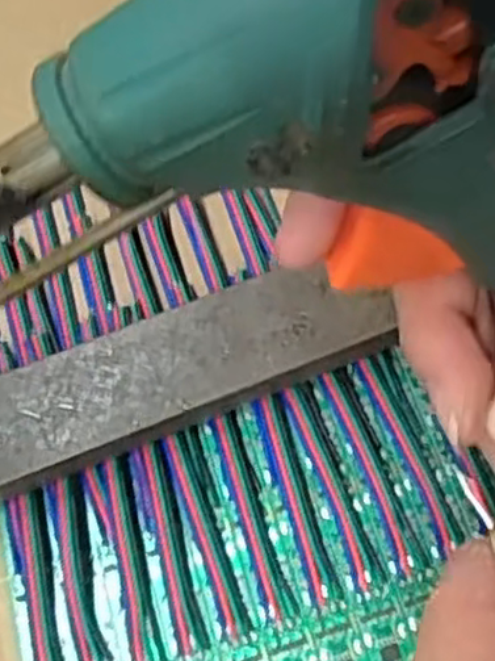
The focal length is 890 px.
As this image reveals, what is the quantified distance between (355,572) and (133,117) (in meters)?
0.157

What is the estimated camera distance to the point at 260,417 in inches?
10.11

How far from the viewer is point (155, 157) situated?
129 millimetres

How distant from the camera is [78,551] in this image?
0.820ft

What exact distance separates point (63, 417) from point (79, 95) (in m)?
0.129

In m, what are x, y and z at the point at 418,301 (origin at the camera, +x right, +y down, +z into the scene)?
(0.034, -0.006, 0.174)

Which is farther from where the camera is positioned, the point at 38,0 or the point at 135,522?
the point at 38,0

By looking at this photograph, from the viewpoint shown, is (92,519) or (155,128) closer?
(155,128)

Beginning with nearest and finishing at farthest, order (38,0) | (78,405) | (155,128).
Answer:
1. (155,128)
2. (78,405)
3. (38,0)

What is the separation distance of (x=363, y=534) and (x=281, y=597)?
0.027 metres

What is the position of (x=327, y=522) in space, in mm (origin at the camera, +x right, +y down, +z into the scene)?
(22, 51, 248)

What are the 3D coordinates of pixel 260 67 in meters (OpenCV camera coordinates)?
(0.002, -0.036, 0.117)

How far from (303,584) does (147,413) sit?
61 millimetres

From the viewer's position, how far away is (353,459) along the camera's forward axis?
25.2 cm

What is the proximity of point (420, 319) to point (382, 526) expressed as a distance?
9.1 cm

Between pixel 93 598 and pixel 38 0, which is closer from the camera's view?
pixel 93 598

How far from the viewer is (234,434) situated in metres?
0.256

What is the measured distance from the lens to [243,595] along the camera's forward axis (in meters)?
0.244

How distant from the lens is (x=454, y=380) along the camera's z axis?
0.555 feet

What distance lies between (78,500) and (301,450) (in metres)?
0.063

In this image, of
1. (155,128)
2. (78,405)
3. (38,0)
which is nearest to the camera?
(155,128)

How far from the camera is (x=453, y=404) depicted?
0.168 meters

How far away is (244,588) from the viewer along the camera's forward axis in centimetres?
24.4
